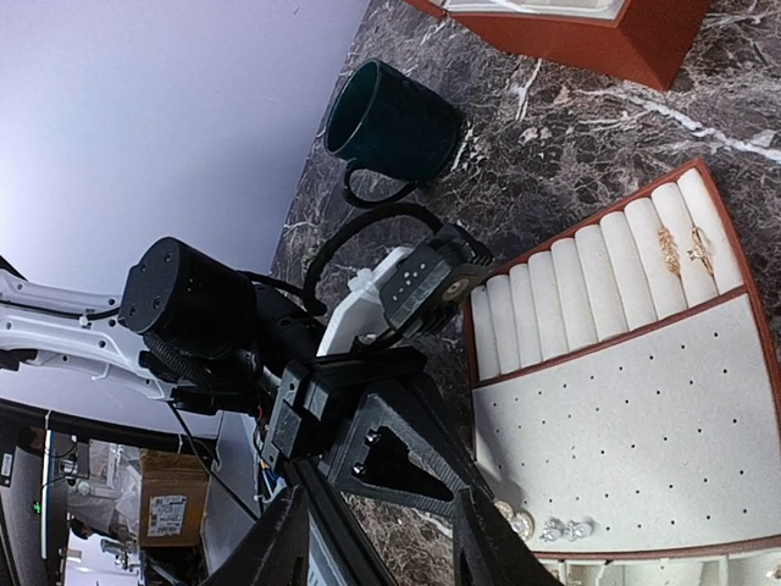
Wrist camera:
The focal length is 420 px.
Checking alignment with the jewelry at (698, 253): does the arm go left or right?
Right.
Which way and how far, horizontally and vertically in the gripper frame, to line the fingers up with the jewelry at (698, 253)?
Right 12 centimetres / up 5 centimetres.
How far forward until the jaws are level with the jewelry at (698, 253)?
6 centimetres.
